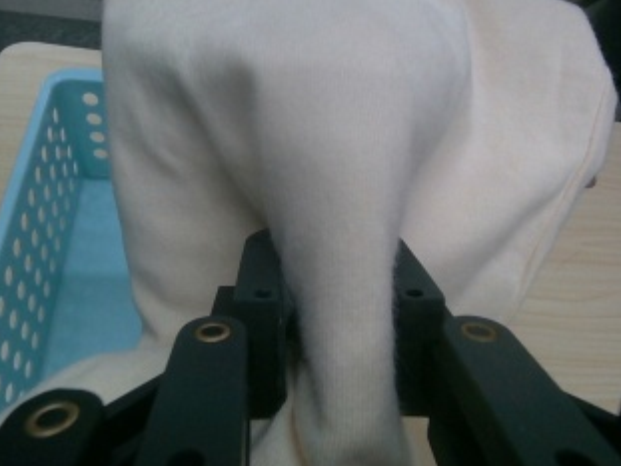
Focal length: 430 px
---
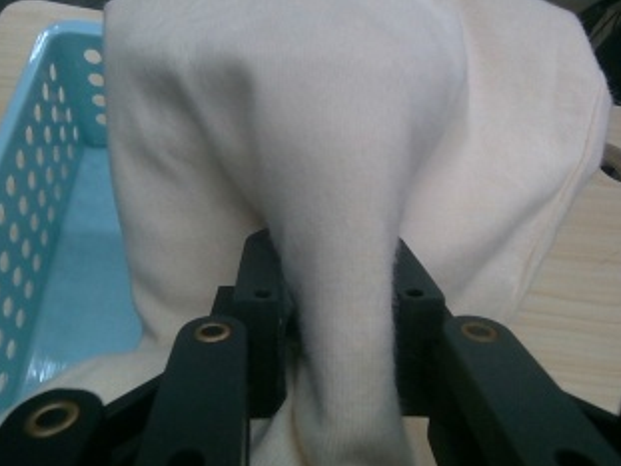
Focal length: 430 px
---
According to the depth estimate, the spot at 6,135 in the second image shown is 17.9 centimetres from the camera.
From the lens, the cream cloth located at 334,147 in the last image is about 8.6 centimetres away.
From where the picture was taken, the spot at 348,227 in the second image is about 8.4 centimetres away.
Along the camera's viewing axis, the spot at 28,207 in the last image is 20.1 centimetres out.
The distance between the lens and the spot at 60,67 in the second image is 22.8 centimetres.
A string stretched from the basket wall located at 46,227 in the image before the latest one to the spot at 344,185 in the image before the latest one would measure 21.7 centimetres.
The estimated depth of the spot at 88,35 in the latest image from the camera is 22.5 centimetres.
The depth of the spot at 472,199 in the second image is 15.1 centimetres.
